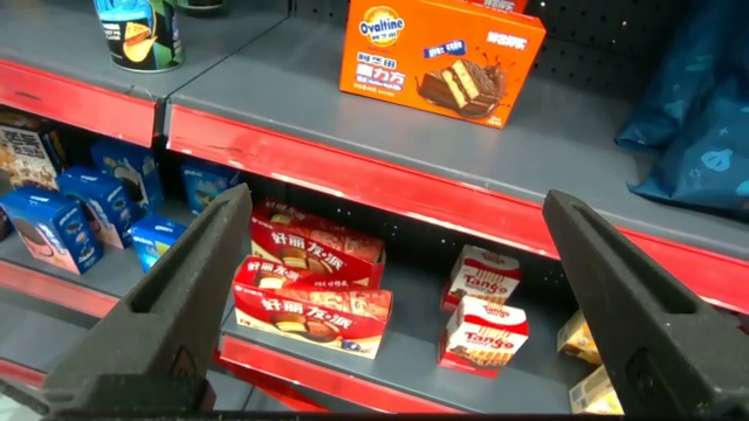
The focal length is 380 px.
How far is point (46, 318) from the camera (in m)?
0.90
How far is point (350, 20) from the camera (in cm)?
34.2
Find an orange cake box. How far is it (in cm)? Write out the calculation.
Position in the image: (485, 337)
Edges: (446, 329), (518, 347)
Span in the image = √((518 − 446)² + (347 − 329)²) = 74 px
Real span ≈ 11.2 cm
Depth = focal length × real span / span in the image = 380 × 11.2 / 74 = 57.5 cm
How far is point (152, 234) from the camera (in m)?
0.56
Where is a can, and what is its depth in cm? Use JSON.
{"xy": [138, 21], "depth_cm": 33.0}
